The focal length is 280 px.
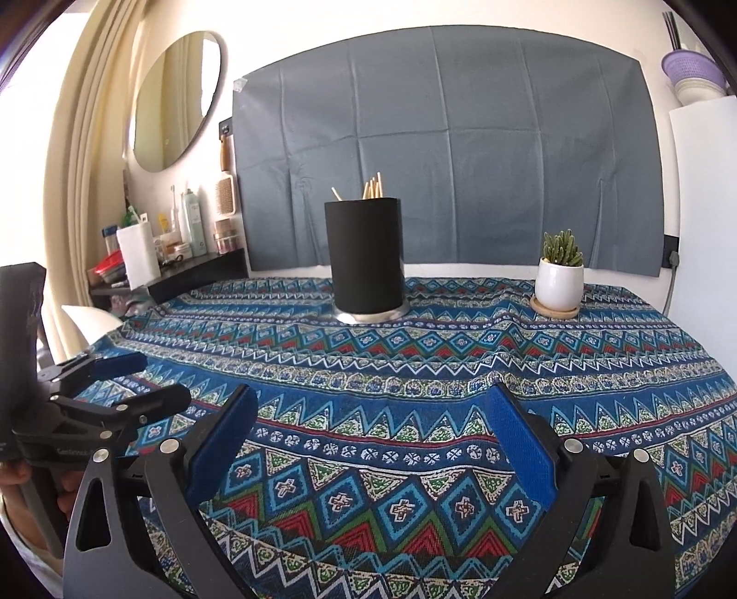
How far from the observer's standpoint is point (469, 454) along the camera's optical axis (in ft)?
0.51

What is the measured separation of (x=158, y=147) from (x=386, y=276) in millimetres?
1046

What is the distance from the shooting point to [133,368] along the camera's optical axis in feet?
0.60

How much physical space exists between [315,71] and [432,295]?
0.63 meters

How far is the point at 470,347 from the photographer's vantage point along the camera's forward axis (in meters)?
0.30

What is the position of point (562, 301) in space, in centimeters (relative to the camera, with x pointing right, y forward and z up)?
(27.4, 32.9, 0.8)

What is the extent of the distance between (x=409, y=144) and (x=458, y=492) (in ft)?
2.04

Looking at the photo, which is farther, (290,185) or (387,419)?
(290,185)

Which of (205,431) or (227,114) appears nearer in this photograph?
(205,431)

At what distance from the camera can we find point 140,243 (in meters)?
0.50

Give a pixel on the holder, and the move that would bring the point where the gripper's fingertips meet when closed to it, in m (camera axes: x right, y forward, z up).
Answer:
(364, 258), offset (-0.004, 0.231, 0.098)

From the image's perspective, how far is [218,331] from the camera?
1.272 ft

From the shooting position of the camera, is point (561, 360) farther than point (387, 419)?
Yes

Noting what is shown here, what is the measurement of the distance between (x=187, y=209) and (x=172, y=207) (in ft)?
0.51

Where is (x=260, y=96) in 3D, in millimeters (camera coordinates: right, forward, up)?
(-297, 589, 584)

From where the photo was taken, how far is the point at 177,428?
195 mm

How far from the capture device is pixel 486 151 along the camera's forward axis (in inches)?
19.84

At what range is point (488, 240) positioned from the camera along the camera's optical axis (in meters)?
0.58
